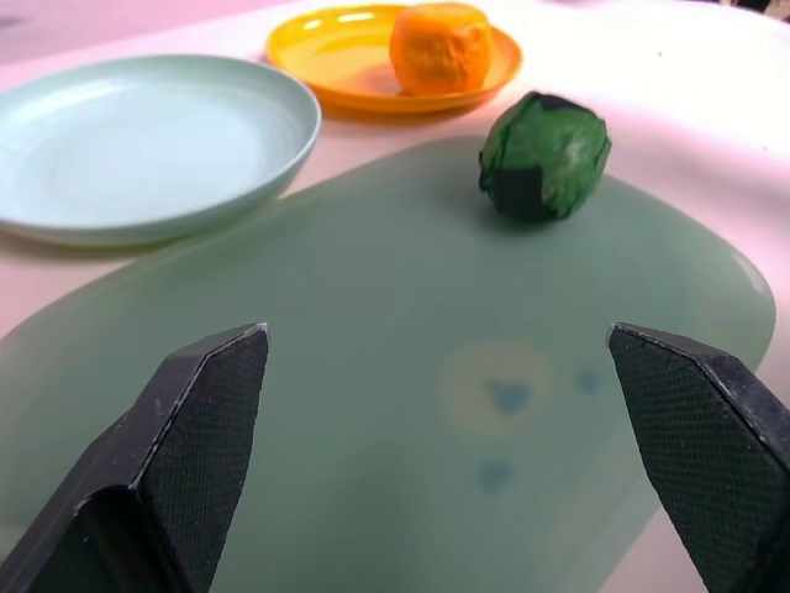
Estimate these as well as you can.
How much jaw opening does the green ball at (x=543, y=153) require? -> 5.6 centimetres or so.
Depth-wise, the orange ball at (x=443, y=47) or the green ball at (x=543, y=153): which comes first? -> It looks like the green ball is nearer.
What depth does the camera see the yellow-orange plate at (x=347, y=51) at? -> 40.2 centimetres or so.
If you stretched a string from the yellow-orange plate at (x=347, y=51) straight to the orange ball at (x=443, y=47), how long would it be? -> 12.2 centimetres
